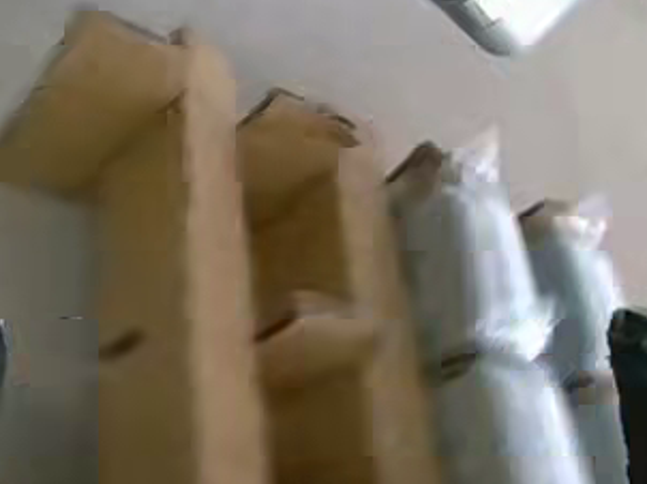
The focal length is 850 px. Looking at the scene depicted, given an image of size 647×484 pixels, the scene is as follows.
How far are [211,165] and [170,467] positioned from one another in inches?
2.35

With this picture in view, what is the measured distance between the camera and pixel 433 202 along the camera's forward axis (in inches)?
7.81

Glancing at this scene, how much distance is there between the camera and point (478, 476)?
0.172 meters

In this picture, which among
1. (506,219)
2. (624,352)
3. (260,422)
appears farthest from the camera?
(506,219)

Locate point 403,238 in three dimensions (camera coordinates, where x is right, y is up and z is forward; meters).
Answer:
(0.018, 0.001, 0.200)

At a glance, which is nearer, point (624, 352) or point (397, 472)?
point (624, 352)

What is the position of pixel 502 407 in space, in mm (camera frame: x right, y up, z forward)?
(37, -34, 178)

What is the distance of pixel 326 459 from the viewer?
0.534ft

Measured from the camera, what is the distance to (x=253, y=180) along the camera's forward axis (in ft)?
0.611

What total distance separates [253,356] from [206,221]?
27 millimetres

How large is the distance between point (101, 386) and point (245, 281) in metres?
0.035

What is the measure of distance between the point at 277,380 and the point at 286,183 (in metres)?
0.046

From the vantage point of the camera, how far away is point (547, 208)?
23.0 centimetres

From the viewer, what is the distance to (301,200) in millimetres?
193

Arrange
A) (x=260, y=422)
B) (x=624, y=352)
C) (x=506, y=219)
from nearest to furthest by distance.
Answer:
(x=624, y=352) → (x=260, y=422) → (x=506, y=219)

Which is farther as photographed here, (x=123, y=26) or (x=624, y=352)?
(x=123, y=26)

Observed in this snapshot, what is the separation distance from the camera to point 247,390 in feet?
0.496

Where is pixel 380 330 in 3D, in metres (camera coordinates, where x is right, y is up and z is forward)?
(0.012, -0.019, 0.178)

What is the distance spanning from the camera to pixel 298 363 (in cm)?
16.6

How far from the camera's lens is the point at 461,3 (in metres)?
0.134

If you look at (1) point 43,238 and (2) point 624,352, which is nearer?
(2) point 624,352

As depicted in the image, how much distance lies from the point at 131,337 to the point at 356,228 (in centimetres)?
5.7

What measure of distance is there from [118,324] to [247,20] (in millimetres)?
129
